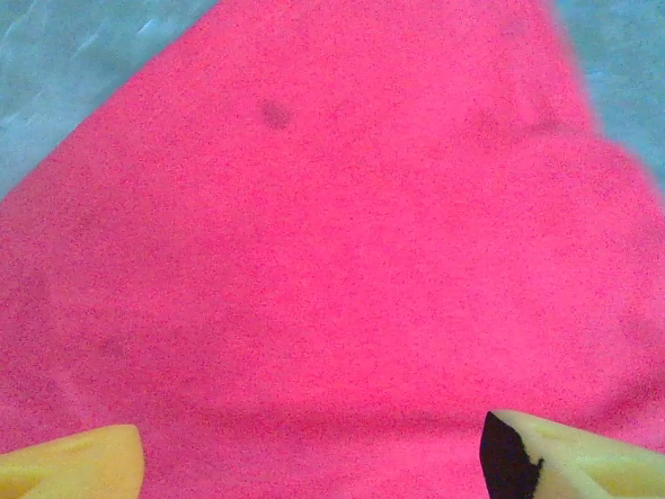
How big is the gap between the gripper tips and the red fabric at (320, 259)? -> 111 mm
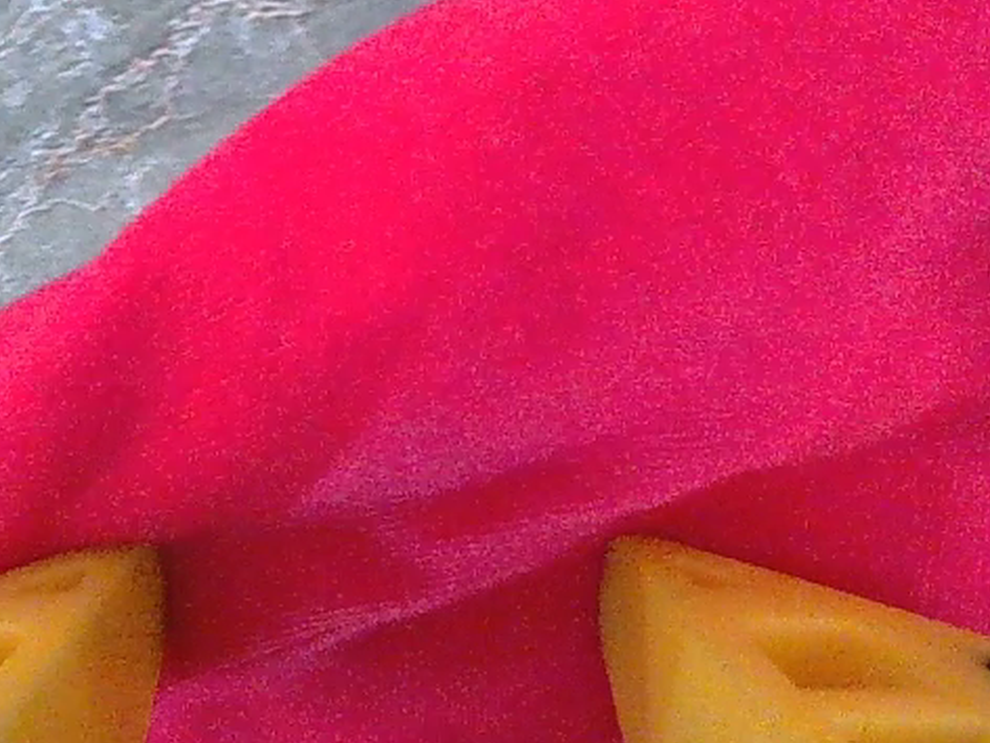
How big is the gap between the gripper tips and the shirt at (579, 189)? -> 49 mm
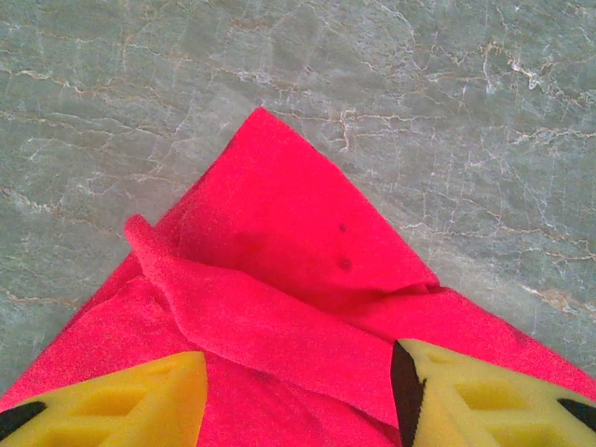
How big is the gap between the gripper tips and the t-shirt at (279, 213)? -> 95 mm
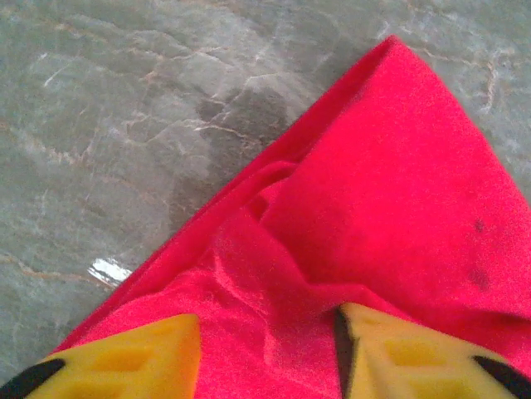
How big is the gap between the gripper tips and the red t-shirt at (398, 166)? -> 62 mm
